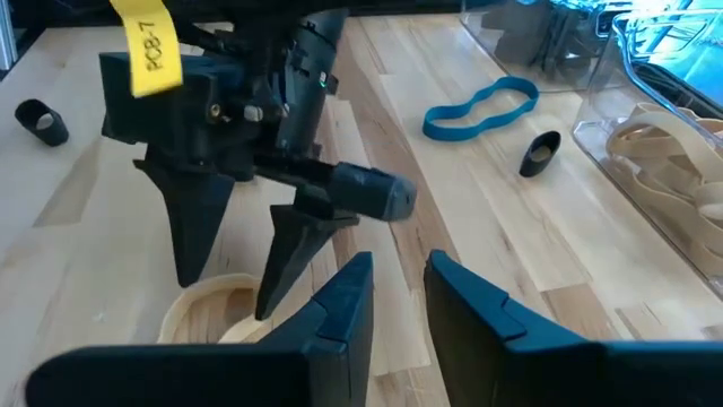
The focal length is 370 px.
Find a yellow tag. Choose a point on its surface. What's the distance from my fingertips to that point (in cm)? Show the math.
Where the fingertips would meet: at (404, 265), depth ≈ 10.9 cm
Yellow tag: at (156, 74), depth ≈ 13.4 cm
Ahead = object depth - fingertip depth = 13.4 - 10.9 = 2.5 cm
Right of the fingertips ≈ -8.9 cm
Down from the fingertips ≈ -6.6 cm
Total distance = √(ahead² + right² + down²) = √(2.5² + (-8.9)² + (-6.6)²) = 11.4 cm
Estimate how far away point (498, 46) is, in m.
0.465
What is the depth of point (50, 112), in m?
0.328
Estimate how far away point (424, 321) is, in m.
0.229
